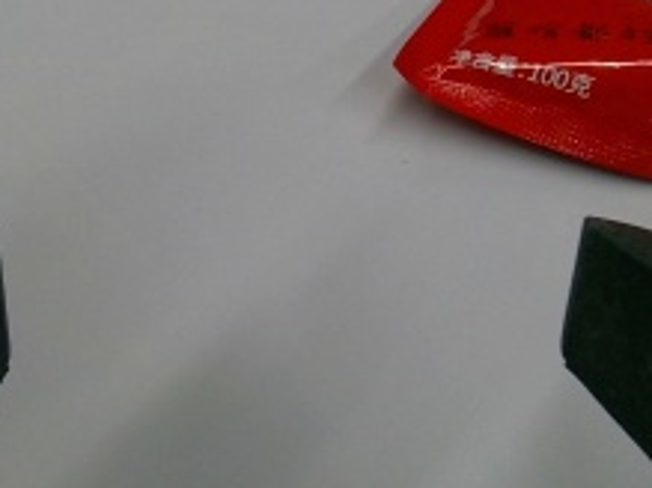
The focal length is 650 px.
From where the picture was taken, the surface at x=355, y=287 is about 163 mm away.
Measured from the camera, the surface at x=93, y=462 is 133 mm away.
The camera sees the surface at x=260, y=248 at a depth of 166 mm.
The camera's distance to the surface at x=254, y=355 comes out to 151 mm.
From the viewpoint of this photo, the surface at x=534, y=105 is 184 mm away.
As the crow flies, the surface at x=93, y=462 to the surface at x=534, y=105 is 143 mm.
